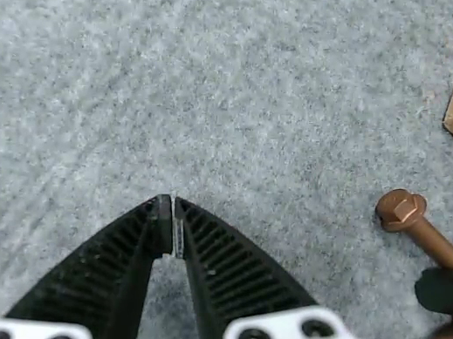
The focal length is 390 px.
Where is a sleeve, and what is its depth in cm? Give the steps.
Pixel: (446, 289)
Edge pixels: (443, 312), (450, 269)
Apparent span = sqrt((450 - 443)^2 + (312 - 269)^2) = 44 px
Physical span: about 1.6 cm
Depth = focal length * physical span / apparent span = 390 * 1.6 / 44 = 14.2 cm
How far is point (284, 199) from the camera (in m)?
0.163
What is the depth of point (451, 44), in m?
0.195
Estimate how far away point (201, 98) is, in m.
0.169
